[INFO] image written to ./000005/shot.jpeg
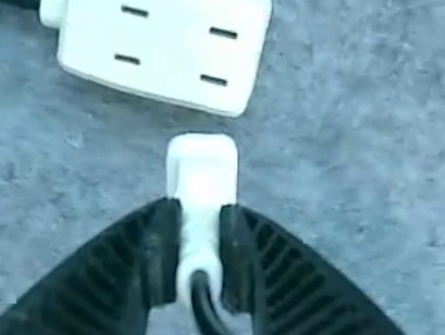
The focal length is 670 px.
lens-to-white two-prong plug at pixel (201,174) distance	6in
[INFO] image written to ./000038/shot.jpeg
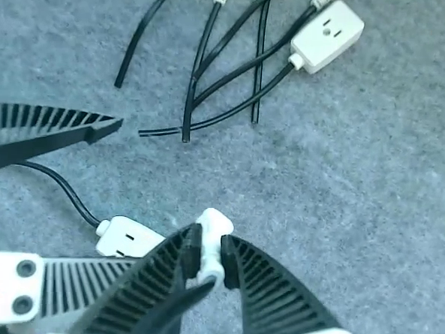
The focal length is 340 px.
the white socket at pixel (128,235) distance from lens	8in
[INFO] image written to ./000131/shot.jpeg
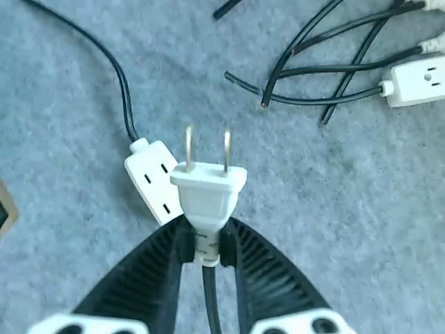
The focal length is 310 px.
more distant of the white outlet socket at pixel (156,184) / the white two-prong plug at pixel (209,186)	the white outlet socket
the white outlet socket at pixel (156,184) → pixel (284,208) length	4in
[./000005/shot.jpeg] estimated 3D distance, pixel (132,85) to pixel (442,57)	3in
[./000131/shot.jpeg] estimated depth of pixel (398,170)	9in
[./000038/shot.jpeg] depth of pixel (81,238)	9in
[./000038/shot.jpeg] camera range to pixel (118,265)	5in
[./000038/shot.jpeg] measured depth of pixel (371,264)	9in
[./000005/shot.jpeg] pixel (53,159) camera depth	8in
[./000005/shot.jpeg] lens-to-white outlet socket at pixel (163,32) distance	6in
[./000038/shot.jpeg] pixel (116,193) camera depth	9in
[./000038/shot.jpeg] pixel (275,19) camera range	10in
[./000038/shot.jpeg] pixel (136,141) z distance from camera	9in
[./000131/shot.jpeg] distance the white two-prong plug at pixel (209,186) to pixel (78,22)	7in
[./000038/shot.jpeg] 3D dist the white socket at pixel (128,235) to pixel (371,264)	6in
